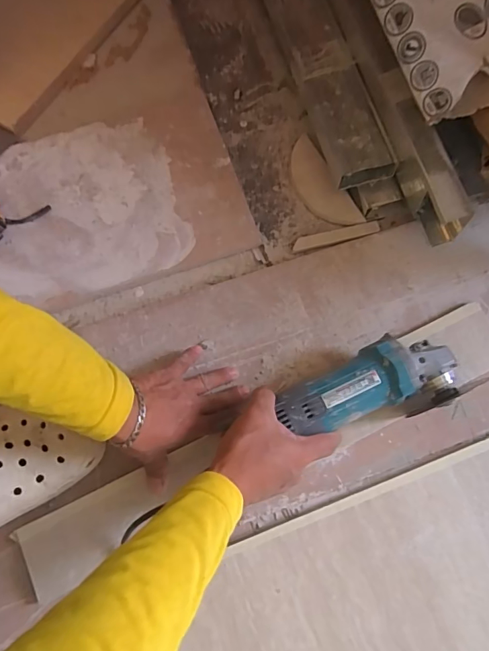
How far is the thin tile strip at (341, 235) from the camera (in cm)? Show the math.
Edge pixels: (292, 247), (380, 226)
True span ≈ 12.1 cm
Apparent span = √((380 − 292)² + (247 − 226)²) = 90 px
Focal length ≈ 430 px
Distance from the camera = focal length × true span / apparent span = 430 × 12.1 / 90 = 57.8 cm
